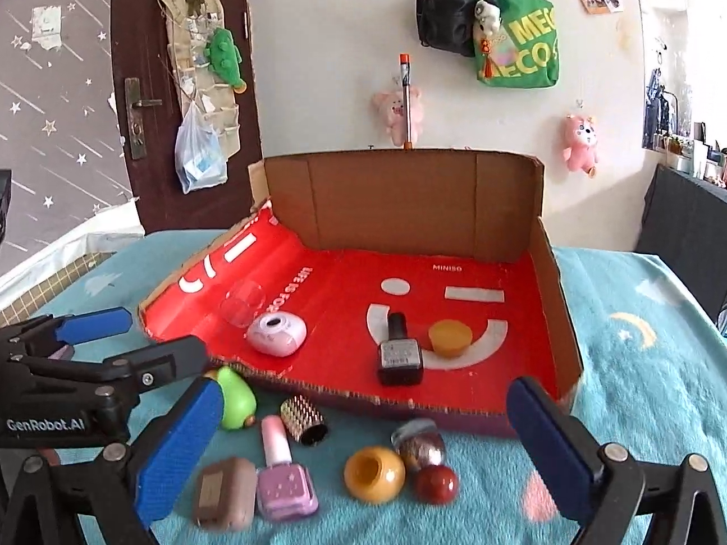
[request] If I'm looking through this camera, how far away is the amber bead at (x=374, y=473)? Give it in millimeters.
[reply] The camera is 176mm from the amber bead at (x=374, y=473).
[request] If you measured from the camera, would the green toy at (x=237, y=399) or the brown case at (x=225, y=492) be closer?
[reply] The brown case sits closer.
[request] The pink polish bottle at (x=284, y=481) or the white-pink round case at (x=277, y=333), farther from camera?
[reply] My answer is the white-pink round case.
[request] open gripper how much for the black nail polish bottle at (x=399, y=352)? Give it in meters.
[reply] It measures about 0.033m.
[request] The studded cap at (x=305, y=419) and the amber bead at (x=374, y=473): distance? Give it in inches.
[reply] I'd say 2.4in.
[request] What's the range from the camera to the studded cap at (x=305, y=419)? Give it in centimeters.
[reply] About 21.2cm.
